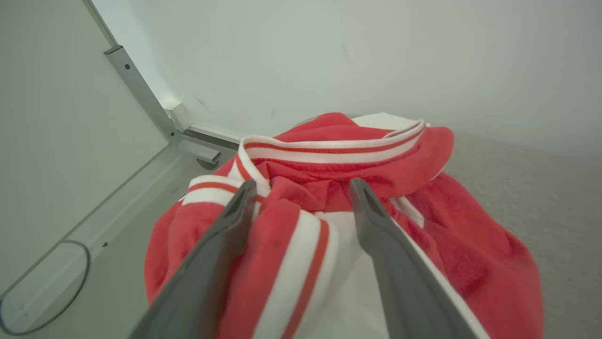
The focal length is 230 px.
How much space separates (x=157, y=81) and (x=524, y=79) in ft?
2.63

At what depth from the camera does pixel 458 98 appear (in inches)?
14.10

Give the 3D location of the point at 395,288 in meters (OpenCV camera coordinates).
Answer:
(0.027, 0.032, 0.066)

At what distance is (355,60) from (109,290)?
0.74 m

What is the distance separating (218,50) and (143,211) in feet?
1.73

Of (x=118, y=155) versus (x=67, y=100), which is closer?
(x=67, y=100)

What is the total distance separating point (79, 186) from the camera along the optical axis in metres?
0.54

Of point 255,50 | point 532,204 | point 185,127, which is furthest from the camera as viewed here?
point 185,127

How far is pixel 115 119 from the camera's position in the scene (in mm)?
571

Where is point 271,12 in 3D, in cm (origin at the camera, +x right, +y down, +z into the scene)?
(-5.2, -29.1, 38.2)

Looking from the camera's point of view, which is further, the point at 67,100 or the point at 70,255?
the point at 70,255

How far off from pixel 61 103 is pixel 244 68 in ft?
1.35

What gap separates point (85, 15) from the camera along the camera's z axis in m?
0.46

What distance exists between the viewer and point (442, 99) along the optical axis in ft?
1.21

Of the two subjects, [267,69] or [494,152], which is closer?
[494,152]

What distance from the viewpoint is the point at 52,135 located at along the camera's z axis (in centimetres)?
46.4

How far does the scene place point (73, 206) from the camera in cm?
53.8

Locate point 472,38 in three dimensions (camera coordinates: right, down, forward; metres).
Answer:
(0.237, -0.197, 0.300)

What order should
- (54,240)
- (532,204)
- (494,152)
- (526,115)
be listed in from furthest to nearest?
(54,240), (526,115), (494,152), (532,204)

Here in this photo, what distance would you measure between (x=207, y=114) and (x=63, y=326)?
2.006ft

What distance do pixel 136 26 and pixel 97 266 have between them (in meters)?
0.61

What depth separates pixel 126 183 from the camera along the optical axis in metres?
0.65

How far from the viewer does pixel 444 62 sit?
33.4 cm
